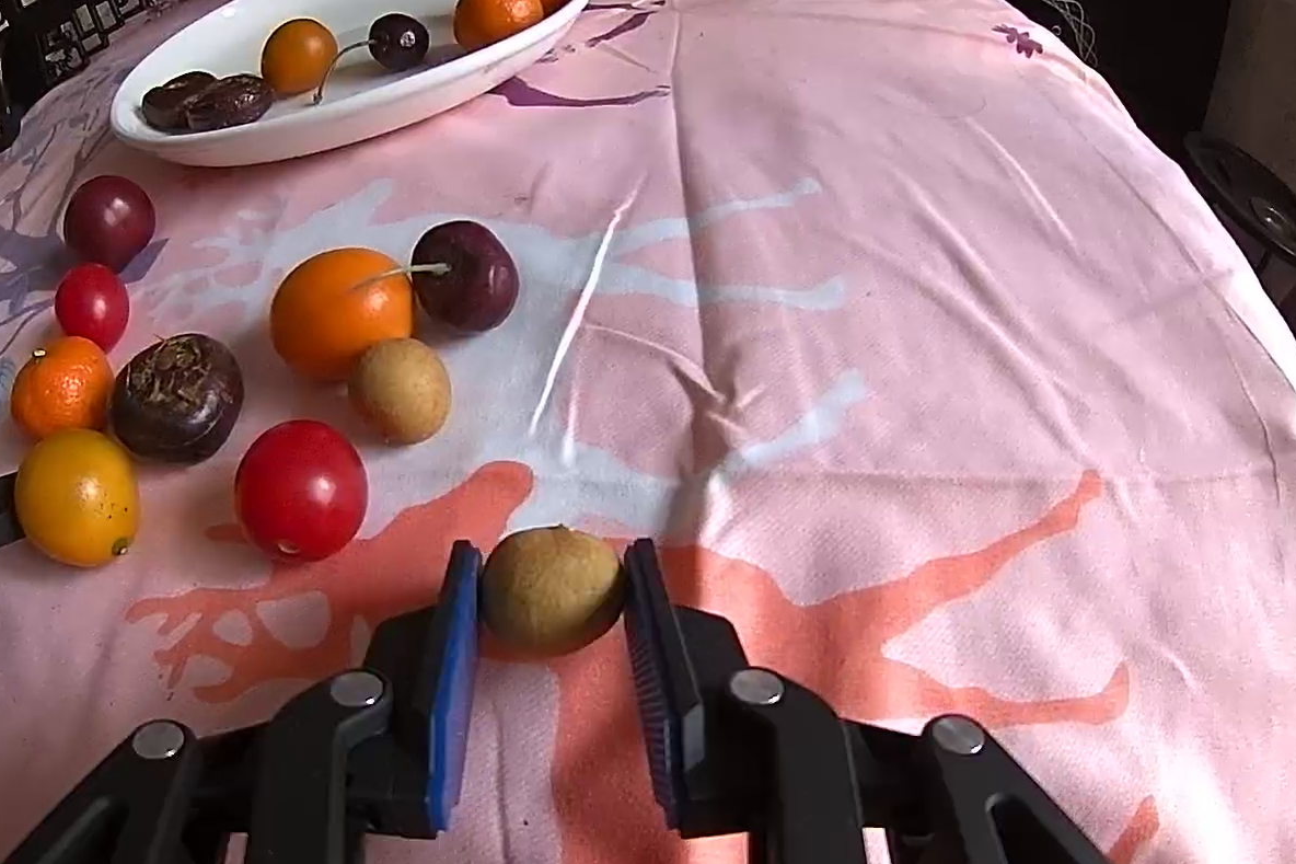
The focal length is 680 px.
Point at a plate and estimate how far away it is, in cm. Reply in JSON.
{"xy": [240, 142], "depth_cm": 22.1}
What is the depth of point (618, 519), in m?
0.15
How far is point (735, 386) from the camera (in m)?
0.16
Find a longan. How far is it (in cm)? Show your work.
Location: (552, 588)
Edges: (545, 527), (558, 655)
Size in pixels = √((558 − 545)² + (655 − 527)²) = 129 px
Physical size ≈ 2.3 cm
Depth = focal length × physical size / size in pixels = 680 × 2.3 / 129 = 12.1 cm
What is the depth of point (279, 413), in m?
0.18
